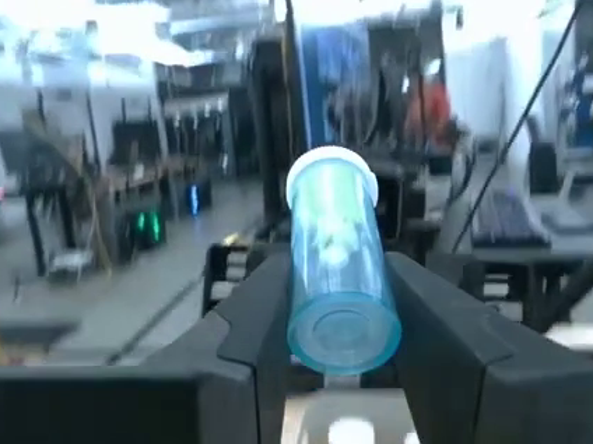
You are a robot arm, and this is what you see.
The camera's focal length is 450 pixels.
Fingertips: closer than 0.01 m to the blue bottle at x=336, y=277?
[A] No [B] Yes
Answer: [A] No
